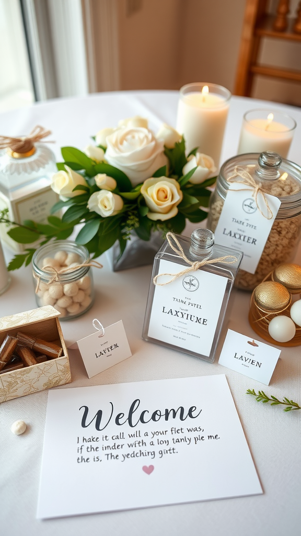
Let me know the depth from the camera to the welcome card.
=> That's 569 mm.
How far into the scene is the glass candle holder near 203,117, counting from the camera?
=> It's about 785 mm away.
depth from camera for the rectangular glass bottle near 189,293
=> I'd say 610 mm.
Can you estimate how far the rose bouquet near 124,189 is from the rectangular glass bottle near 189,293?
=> I'd say 145 mm.
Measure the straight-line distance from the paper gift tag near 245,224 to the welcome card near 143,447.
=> The distance is about 255 mm.
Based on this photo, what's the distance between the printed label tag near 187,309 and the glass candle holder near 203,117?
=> Close to 288 mm.
